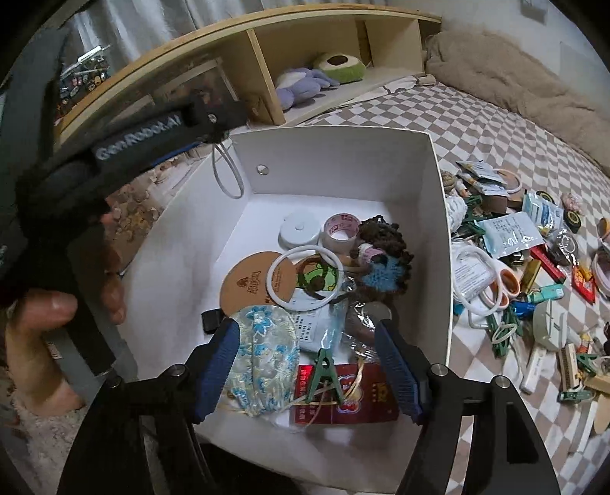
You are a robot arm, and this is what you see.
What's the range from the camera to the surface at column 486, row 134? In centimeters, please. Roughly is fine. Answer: Around 41 centimeters.
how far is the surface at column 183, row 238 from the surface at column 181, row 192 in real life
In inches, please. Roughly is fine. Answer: 2 inches
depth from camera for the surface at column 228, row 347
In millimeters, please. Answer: The depth is 96 millimeters.
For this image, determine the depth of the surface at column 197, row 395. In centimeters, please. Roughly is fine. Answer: About 6 centimeters.
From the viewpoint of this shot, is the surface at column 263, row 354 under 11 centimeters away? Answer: Nope.
